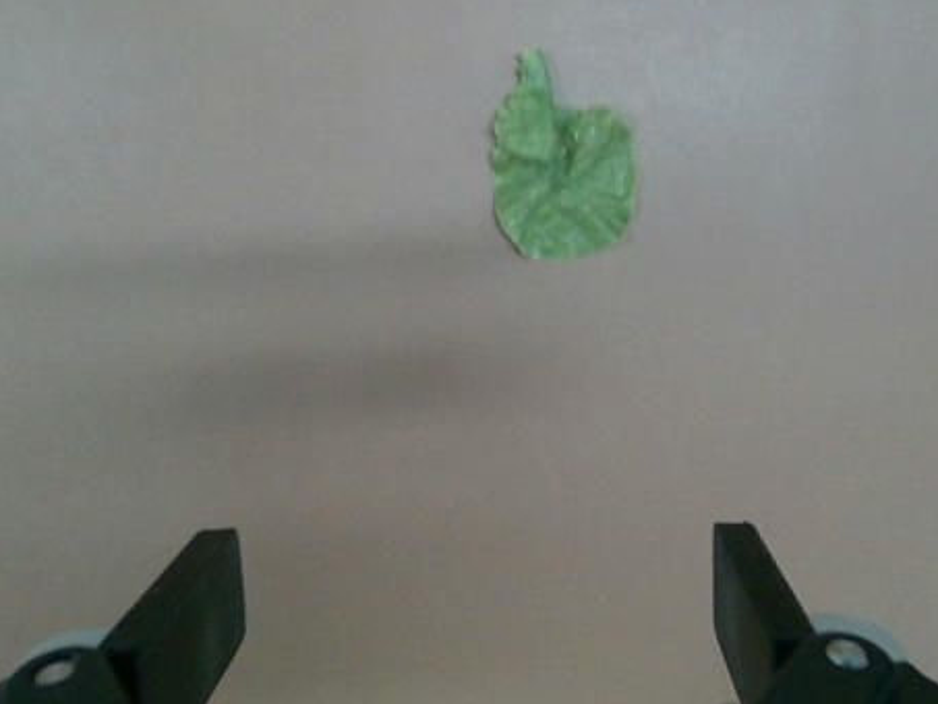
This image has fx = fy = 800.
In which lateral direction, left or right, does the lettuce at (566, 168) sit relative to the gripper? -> Right, no doubt.
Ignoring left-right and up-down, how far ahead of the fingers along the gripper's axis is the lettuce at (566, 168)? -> 41.5 centimeters from the fingertips.
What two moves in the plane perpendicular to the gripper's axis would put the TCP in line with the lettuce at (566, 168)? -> The gripper should go 3.8 centimeters right and 6.7 centimeters up.
